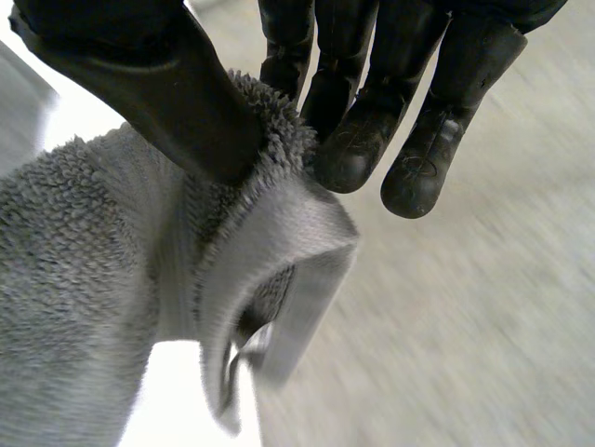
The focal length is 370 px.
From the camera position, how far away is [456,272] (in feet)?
1.798

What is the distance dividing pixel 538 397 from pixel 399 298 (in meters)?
0.216

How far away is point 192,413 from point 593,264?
22.09 inches

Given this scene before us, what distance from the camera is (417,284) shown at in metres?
0.559

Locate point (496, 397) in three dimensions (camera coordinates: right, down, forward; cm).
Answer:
(27.8, 24.2, 49.8)

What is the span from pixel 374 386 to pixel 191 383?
0.889ft

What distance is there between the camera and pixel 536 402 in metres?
0.484

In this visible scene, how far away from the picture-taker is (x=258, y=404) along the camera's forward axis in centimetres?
58.5

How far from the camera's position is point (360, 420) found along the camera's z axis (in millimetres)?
539

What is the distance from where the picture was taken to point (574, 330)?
19.30 inches

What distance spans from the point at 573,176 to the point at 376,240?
29.9 cm

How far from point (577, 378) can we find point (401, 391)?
0.227 m

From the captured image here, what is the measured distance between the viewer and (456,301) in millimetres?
540

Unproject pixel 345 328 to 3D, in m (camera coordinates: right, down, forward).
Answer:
(0.080, 0.169, 0.575)

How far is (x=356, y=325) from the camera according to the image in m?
0.571

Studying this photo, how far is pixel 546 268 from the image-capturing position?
51.6 cm

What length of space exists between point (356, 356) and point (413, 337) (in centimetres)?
9.0

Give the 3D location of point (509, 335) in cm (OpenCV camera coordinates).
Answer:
(30.2, 16.2, 51.0)
